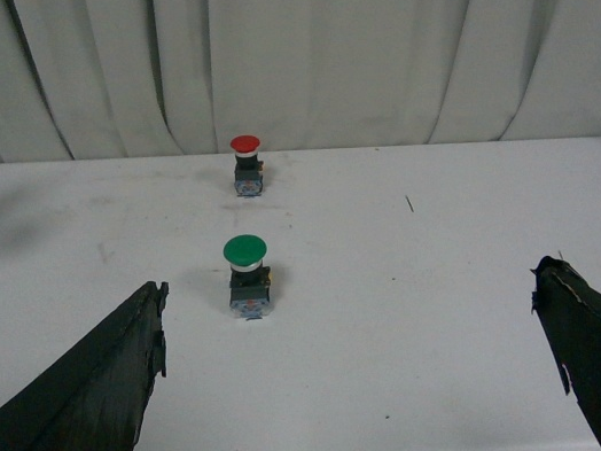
<question>Compute the lateral displacement of the green button at (247, 272) from the center of the fingertips.
A: right: 5.1 cm B: left: 5.1 cm</question>
<answer>B</answer>
<question>The green button at (247, 272) — depth?
A: 113.5 cm B: 57.4 cm C: 80.7 cm D: 40.8 cm</question>
<answer>D</answer>
